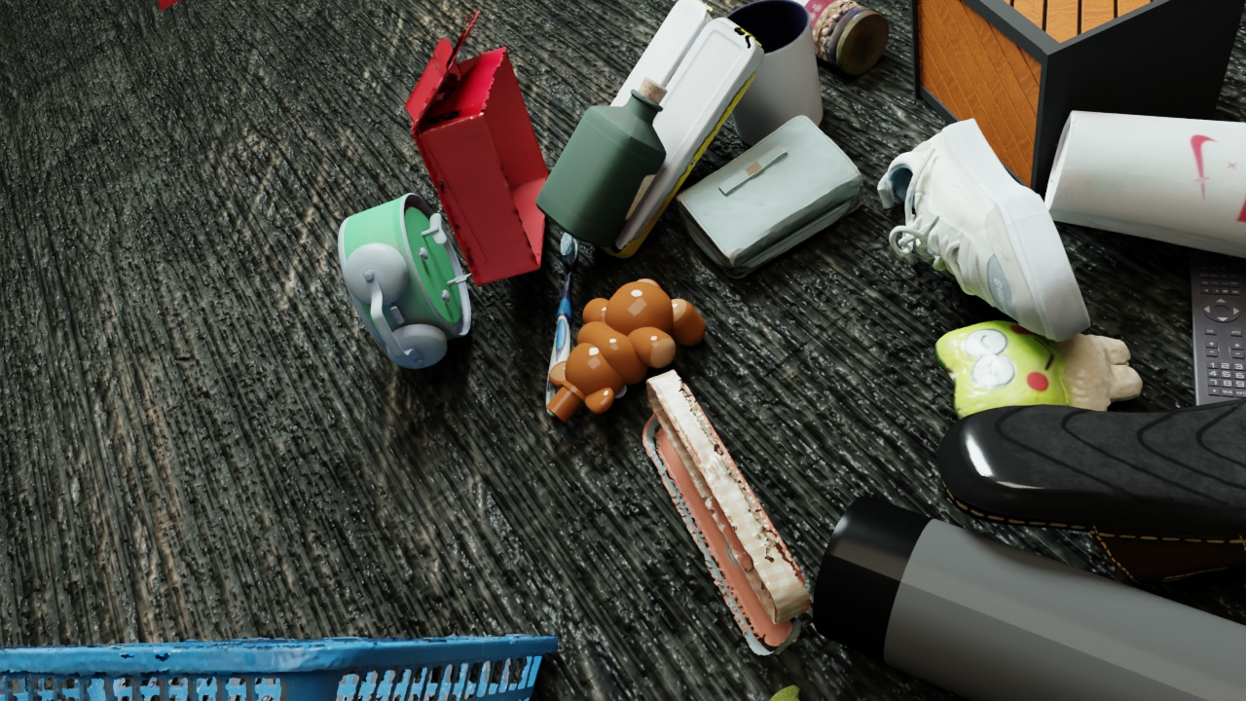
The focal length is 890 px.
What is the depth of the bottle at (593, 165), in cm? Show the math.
Edge pixels: (654, 84), (568, 234)
True size across the line of sight ≈ 13.7 cm
Size in the image = sqrt((654 - 568)^2 + (234 - 84)^2) = 173 px
Depth = focal length * true size / size in the image = 890 * 13.7 / 173 = 70.5 cm
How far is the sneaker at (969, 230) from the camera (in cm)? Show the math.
Edge pixels: (905, 152), (1068, 339)
True size across the line of sight ≈ 16.7 cm
Size in the image = sqrt((1068 - 905)^2 + (339 - 152)^2) = 248 px
Depth = focal length * true size / size in the image = 890 * 16.7 / 248 = 59.9 cm
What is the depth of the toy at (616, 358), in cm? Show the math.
Edge pixels: (547, 408), (692, 305)
True size across the line of sight ≈ 13.2 cm
Size in the image = sqrt((692 - 547)^2 + (408 - 305)^2) = 178 px
Depth = focal length * true size / size in the image = 890 * 13.2 / 178 = 66.0 cm
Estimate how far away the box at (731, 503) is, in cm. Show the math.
Edge pixels: (650, 377), (793, 641)
True size across the line of sight ≈ 18.7 cm
Size in the image = sqrt((793 - 650)^2 + (641 - 377)^2) = 300 px
Depth = focal length * true size / size in the image = 890 * 18.7 / 300 = 55.5 cm
